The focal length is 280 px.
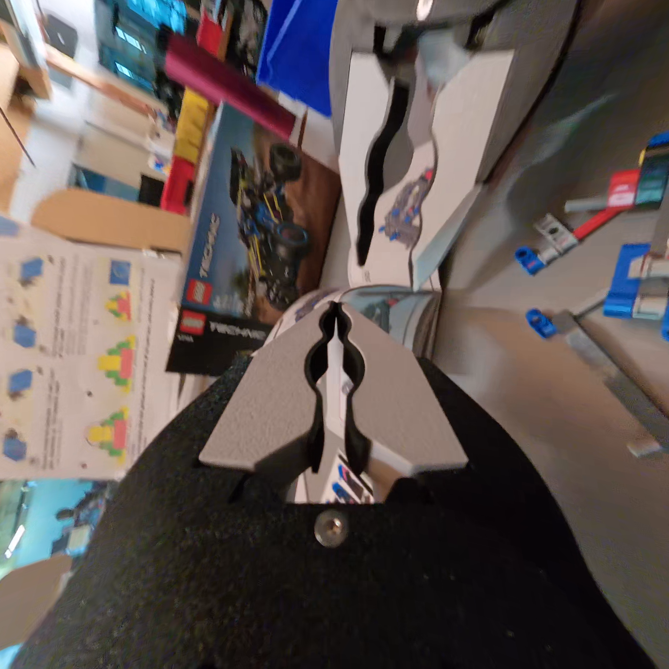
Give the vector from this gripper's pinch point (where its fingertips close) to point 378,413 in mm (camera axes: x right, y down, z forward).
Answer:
(12, 36, -76)

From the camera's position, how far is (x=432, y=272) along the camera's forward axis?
159 millimetres

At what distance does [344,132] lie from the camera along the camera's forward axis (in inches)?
5.76

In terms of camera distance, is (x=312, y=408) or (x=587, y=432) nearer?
(x=312, y=408)

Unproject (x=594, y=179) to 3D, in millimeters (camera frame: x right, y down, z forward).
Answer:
(132, -79, 143)

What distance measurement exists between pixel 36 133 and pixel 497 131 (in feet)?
26.15

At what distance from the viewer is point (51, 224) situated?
340 millimetres

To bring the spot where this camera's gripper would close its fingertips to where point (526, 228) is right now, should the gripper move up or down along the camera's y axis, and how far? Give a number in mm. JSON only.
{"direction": "up", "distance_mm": 48}

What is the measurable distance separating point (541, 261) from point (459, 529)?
15.2 cm

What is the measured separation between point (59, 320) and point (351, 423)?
42.9 cm

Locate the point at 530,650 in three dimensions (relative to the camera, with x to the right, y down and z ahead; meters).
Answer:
(0.026, 0.042, 0.038)

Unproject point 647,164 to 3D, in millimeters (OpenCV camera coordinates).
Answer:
(121, -66, 109)

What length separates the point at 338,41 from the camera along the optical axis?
13.0 centimetres

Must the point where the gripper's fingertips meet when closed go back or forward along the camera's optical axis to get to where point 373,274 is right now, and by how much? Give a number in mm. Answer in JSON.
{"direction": "forward", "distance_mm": 99}

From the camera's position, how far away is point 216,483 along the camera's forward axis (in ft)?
0.20

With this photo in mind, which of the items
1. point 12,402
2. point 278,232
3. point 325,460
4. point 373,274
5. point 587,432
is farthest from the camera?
point 12,402

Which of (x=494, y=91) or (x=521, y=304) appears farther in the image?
(x=521, y=304)

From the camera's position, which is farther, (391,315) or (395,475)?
(391,315)

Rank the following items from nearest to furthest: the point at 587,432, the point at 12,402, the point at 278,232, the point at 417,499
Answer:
the point at 417,499
the point at 587,432
the point at 278,232
the point at 12,402

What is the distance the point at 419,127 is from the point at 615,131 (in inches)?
5.74

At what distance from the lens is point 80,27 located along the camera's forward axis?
14.470 feet

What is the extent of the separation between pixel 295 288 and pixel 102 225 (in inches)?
10.18

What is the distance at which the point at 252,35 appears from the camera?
14.219ft

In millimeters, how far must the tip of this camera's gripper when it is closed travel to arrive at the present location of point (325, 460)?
184

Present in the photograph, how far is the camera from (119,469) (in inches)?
13.56

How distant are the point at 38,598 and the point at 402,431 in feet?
7.01

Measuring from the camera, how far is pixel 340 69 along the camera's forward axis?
0.14m
